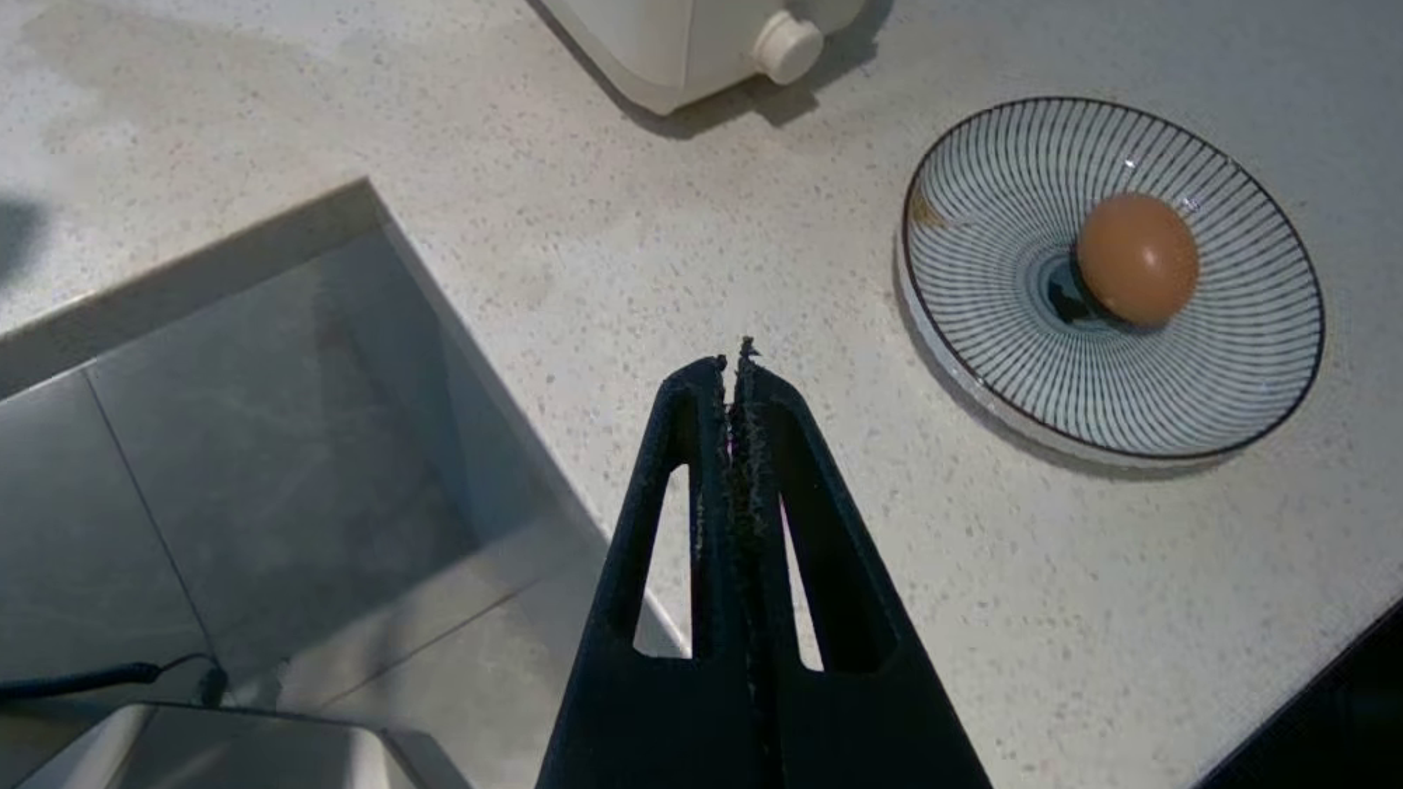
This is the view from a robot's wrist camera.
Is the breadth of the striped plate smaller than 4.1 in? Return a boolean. False
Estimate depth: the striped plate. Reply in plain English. The distance between the lens and the striped plate is 14.6 in.
